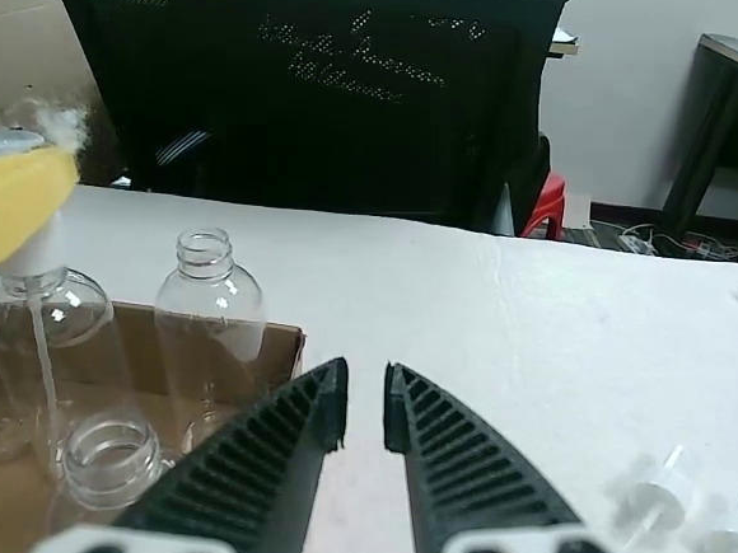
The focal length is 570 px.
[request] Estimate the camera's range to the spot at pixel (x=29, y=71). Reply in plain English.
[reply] Close to 134.1cm.
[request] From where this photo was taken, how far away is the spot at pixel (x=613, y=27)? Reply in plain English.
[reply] 201.5cm or so.
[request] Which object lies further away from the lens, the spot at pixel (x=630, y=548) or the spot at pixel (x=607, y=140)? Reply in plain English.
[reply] Looks like the spot at pixel (x=607, y=140).
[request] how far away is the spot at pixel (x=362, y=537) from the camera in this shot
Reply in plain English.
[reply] The depth is 25.9cm.
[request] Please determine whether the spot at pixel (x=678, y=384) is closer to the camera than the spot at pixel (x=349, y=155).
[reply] yep
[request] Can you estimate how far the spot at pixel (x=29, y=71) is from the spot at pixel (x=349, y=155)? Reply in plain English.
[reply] Looks like 108.9cm.
